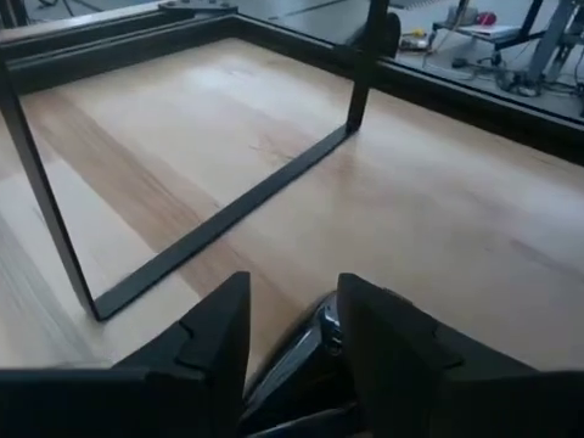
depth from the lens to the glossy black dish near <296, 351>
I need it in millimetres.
148 mm.
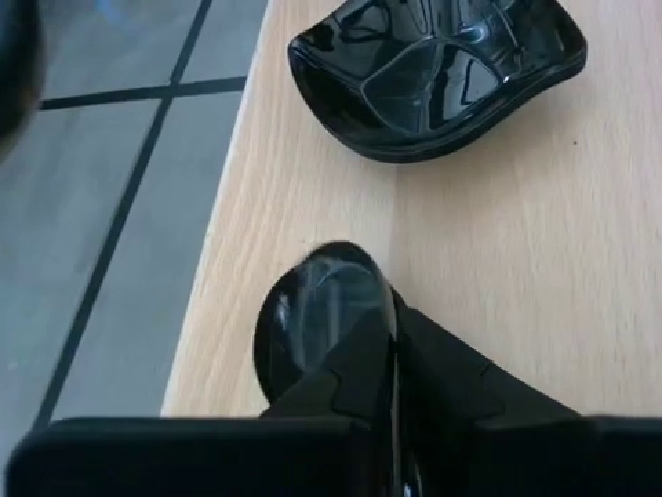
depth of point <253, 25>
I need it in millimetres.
1946 mm.
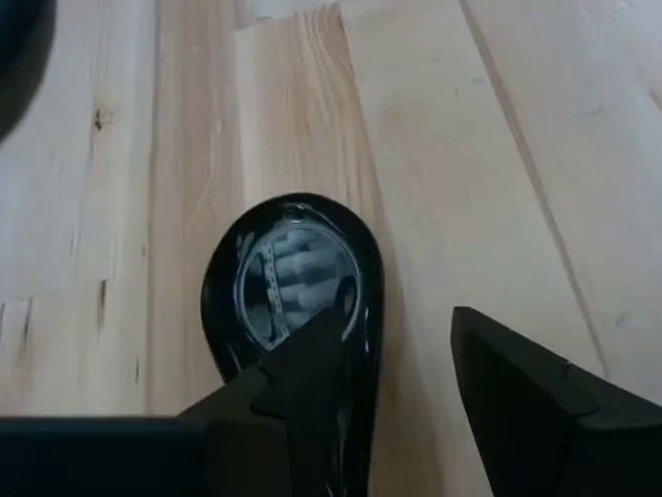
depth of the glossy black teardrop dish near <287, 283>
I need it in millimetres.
119 mm.
